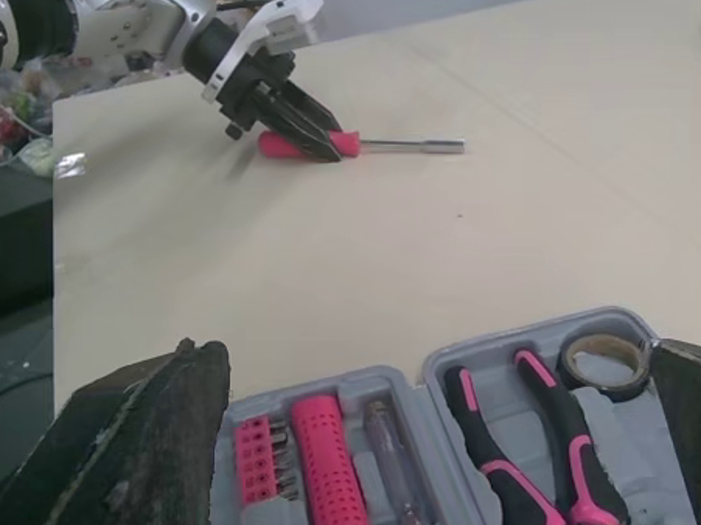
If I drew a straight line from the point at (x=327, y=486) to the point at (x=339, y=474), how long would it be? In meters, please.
0.007
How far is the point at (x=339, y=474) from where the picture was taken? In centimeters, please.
25.8
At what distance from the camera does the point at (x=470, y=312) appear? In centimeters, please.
35.3
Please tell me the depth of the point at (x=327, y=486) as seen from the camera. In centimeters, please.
25.5
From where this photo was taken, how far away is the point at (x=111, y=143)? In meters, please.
0.585
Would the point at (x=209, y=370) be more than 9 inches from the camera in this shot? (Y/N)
N
